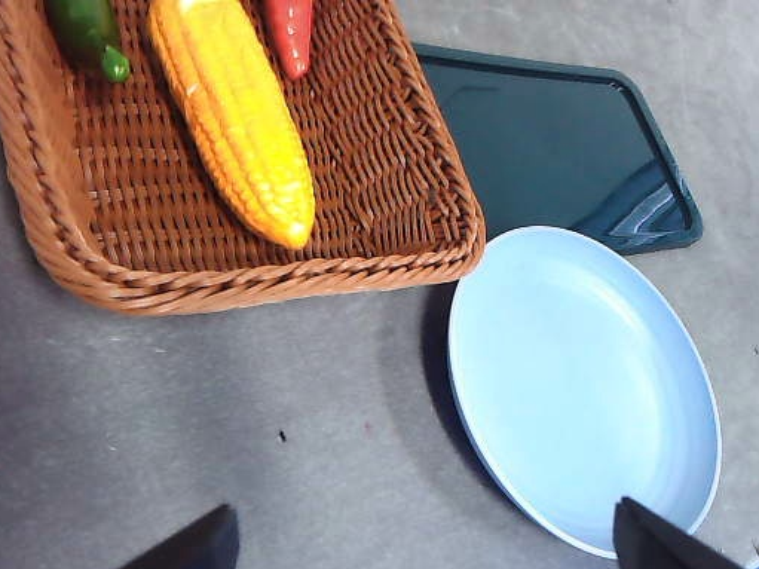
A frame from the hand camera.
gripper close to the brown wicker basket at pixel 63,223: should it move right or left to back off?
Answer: right
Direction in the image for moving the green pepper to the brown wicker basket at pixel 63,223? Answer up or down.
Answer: down
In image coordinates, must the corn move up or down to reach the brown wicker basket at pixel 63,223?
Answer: down
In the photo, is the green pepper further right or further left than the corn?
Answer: left
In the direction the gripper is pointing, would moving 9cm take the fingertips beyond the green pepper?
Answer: No
